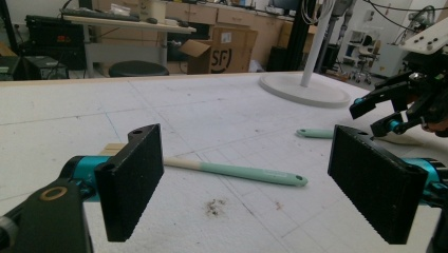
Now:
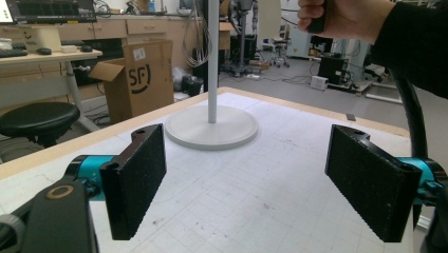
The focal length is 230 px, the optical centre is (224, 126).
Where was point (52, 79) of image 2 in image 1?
[149, 47]
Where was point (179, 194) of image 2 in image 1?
[276, 121]
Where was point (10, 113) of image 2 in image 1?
[119, 63]
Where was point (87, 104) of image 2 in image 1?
hidden
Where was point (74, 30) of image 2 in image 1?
[174, 10]
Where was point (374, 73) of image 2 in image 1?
out of view
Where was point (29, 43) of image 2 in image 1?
[142, 13]
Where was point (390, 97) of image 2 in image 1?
out of view
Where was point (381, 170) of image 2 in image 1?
on the gripper
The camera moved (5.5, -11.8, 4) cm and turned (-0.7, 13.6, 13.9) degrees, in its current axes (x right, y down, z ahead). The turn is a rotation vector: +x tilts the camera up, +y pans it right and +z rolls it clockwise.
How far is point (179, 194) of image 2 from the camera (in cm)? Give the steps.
Match in image 1: (276, 121)
Lens distortion: small
Without the rotation = (276, 121) rotated by (0.7, -13.6, -13.9) degrees = (218, 113)
Shift in y = 113 - 194 = -81 px
Pixels from centre = 113 - 126 = -13 px
Depth = (focal length · move down - pixels from centre · move ahead) / shift = (230 · (-11.8) - (-13) · 4) / (-81) = (-2714 - (-52)) / (-81) = -2662 / (-81) = 32.9 cm
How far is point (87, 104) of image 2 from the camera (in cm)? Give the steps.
Match in image 1: hidden, so can't triangulate
Estimated depth ≈ 235.8 cm
